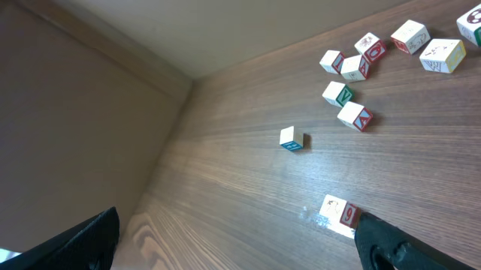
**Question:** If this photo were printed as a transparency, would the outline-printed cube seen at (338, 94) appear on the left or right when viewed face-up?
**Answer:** right

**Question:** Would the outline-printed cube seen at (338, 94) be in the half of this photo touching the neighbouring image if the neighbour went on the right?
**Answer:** yes

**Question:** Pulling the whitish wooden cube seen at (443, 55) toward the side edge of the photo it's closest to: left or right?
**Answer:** right

